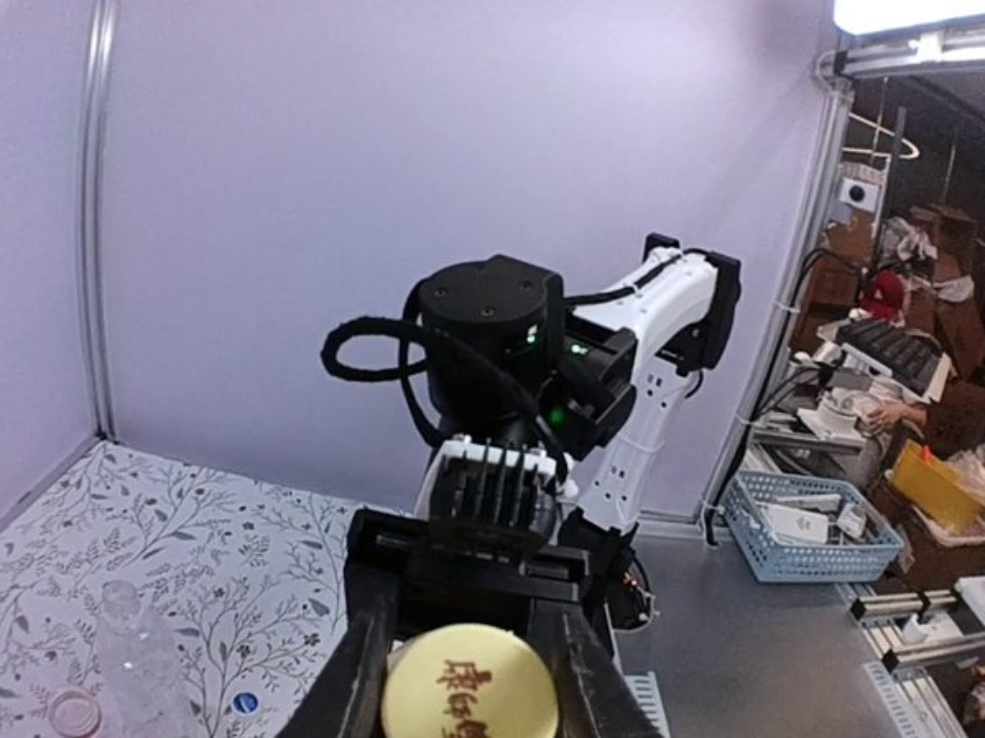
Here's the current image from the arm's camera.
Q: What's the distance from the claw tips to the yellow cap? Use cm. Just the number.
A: 1.7
